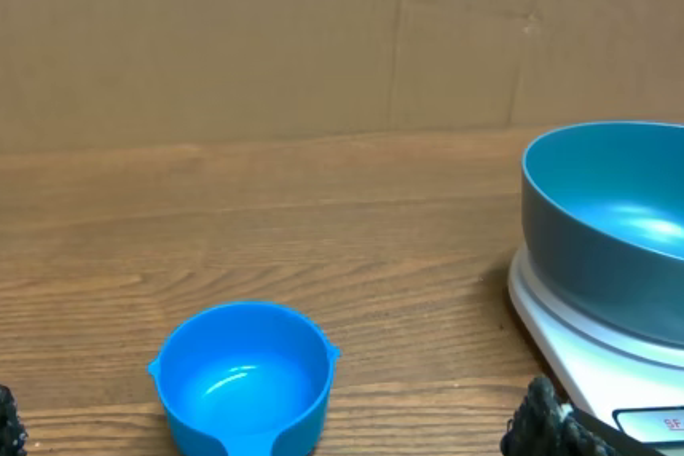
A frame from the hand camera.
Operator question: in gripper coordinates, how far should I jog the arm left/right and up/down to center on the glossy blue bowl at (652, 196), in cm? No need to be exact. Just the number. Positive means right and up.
[26, -6]
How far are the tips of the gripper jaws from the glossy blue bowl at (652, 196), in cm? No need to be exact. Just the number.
37
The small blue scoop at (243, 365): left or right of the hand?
left
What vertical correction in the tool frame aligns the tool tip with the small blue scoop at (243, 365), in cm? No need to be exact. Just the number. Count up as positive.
-13
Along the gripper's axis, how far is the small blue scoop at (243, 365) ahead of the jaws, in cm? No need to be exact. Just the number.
17
